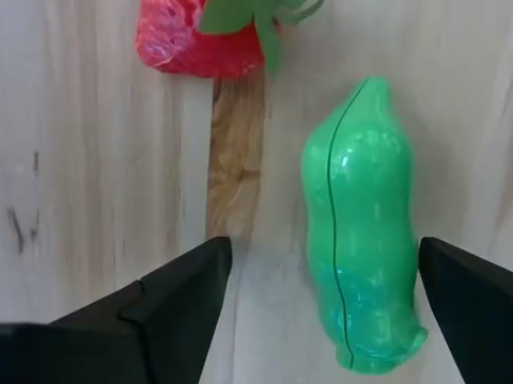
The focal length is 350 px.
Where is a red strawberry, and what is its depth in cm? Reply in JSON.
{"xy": [180, 51], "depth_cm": 7.9}
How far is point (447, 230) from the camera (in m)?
0.124
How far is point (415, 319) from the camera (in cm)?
10.2
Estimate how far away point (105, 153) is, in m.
0.094
